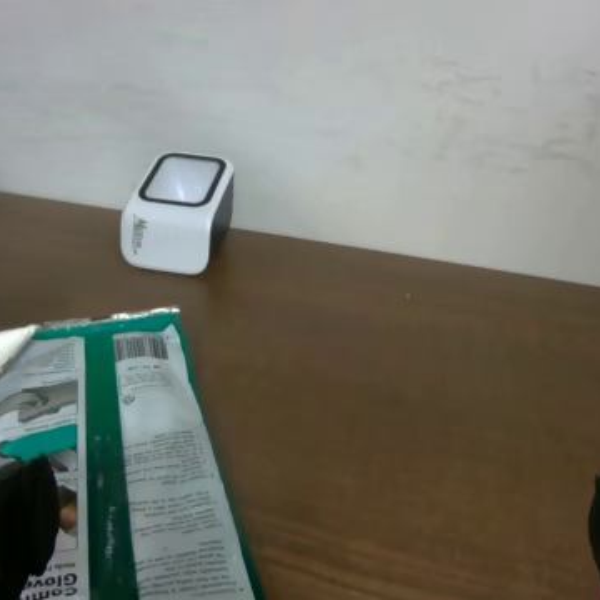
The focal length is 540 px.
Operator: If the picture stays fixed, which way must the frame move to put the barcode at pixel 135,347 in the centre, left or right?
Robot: Left.
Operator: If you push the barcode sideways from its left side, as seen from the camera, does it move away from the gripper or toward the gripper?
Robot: Toward the gripper.
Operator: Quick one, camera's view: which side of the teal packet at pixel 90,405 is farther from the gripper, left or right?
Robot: Left.
